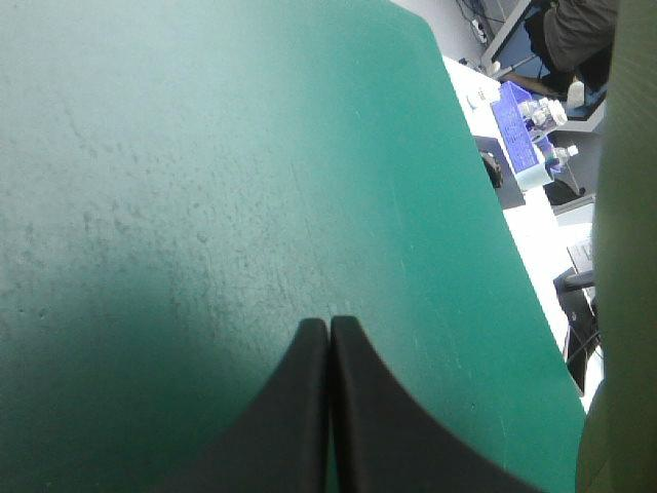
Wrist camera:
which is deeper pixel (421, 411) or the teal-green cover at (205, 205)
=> The teal-green cover at (205, 205)
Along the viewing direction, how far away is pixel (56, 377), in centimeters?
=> 27.3 cm
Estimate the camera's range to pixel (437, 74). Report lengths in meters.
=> 0.893 m
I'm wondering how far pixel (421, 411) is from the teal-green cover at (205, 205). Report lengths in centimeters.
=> 33.2 cm
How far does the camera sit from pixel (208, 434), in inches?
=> 12.8 in
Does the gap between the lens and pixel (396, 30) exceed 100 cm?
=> No
